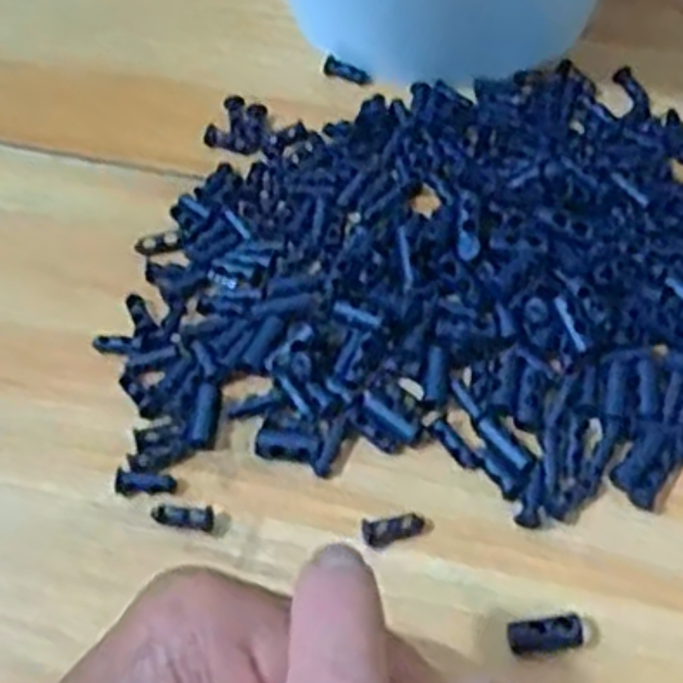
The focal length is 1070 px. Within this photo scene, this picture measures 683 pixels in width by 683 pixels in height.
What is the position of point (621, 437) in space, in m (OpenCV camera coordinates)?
(0.078, 0.027, 0.299)

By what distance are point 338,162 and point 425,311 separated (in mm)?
69

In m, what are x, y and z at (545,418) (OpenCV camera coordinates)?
(0.058, 0.022, 0.303)

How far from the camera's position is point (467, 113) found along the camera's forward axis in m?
0.373

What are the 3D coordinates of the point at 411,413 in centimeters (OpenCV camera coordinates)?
(2.0, 2.0, 30.6)

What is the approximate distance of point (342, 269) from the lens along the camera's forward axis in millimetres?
332

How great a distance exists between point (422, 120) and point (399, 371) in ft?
0.340

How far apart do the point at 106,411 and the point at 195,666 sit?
12.2cm

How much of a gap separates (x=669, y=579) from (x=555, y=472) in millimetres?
40

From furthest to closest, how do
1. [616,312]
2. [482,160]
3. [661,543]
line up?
1. [482,160]
2. [616,312]
3. [661,543]

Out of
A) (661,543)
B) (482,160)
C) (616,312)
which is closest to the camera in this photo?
(661,543)

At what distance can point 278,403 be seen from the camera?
0.310m

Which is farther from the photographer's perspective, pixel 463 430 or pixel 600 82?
pixel 600 82

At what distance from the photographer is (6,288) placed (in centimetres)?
34.7

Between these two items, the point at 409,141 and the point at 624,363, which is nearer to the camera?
the point at 624,363

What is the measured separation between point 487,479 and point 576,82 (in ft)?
0.528

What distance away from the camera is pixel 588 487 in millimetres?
294

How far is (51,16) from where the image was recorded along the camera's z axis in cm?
46.7

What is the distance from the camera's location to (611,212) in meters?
0.339

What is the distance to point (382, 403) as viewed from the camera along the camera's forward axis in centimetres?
30.7

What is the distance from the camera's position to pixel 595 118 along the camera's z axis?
368mm

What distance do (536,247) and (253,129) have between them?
0.110m
